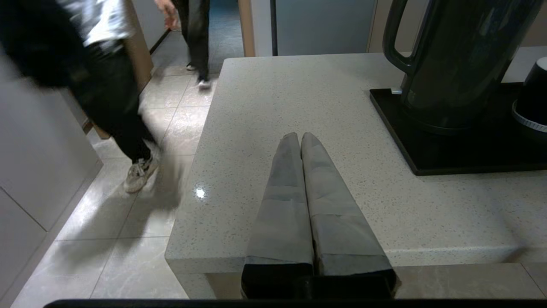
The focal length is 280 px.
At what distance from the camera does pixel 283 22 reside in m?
1.874

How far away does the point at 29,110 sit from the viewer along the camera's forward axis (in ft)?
4.417

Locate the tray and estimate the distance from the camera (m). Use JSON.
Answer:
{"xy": [406, 141], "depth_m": 0.479}

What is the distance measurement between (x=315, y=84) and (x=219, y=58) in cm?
303.4

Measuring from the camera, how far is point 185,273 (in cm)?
36.0

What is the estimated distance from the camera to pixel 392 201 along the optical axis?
0.393m

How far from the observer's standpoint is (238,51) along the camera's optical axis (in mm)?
3594

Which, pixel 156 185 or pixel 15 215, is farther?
pixel 156 185

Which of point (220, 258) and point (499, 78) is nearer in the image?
point (220, 258)

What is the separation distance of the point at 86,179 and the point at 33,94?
0.575 meters

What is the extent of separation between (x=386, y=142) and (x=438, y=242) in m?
0.201

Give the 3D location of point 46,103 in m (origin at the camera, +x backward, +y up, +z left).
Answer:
(-1.436, 0.283, 1.195)

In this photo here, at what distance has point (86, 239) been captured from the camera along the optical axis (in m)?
1.447

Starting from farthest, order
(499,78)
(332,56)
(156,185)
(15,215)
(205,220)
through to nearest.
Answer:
(156,185) > (15,215) > (332,56) > (499,78) > (205,220)

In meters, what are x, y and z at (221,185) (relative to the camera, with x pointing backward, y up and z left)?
(-0.429, -0.043, 0.083)

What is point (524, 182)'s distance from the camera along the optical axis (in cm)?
41.1

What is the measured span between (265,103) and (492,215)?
441 millimetres

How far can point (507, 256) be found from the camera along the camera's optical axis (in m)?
0.339

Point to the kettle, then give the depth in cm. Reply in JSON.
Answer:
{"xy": [453, 63], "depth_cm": 42.7}
